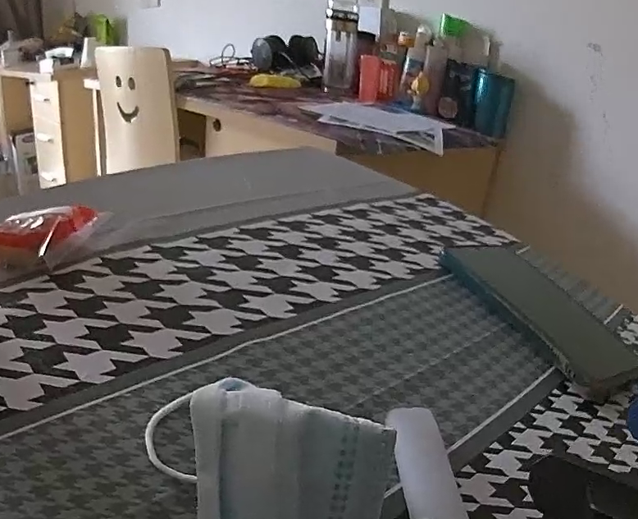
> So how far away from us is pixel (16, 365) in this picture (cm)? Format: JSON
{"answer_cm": 20.4}
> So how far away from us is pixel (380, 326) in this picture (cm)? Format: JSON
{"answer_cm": 28.4}
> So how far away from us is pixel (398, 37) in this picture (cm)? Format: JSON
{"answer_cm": 119.7}
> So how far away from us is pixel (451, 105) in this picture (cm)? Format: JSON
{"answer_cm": 109.0}
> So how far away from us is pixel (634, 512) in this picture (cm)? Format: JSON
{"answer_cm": 9.3}
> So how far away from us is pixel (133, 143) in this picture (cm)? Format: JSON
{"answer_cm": 112.0}
